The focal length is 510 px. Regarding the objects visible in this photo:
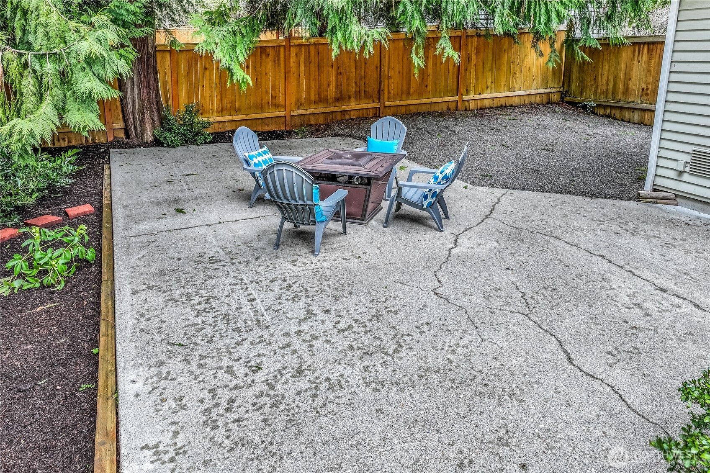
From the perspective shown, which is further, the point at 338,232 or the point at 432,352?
the point at 338,232

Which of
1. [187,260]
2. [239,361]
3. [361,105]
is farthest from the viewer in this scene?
[361,105]

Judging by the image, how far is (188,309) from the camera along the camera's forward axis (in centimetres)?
379

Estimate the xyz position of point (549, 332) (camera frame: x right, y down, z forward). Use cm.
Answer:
(131, 65, 346)

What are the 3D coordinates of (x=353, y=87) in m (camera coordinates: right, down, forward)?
(-0.04, -3.16, 10.88)

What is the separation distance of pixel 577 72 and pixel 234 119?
8197 millimetres

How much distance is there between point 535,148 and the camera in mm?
9141

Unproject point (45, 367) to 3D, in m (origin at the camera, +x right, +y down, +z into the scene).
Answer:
(-1.92, 0.81, 3.17)

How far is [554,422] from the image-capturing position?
2.61m

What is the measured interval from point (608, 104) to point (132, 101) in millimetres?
10014

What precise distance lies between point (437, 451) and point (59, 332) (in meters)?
2.72

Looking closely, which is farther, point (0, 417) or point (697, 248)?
point (697, 248)

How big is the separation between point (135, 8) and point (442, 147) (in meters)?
5.27

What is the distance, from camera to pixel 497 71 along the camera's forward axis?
39.4ft

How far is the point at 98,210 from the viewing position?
238 inches

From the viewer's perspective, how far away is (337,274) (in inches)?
173

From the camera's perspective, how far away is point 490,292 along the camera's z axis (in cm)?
405

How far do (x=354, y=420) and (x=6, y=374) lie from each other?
217 cm

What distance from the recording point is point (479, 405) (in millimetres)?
2744

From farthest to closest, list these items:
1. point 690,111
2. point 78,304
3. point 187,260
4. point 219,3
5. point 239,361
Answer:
point 219,3 → point 690,111 → point 187,260 → point 78,304 → point 239,361

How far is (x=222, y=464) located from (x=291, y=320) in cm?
137

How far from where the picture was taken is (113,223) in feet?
18.2

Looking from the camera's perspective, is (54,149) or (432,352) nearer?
(432,352)
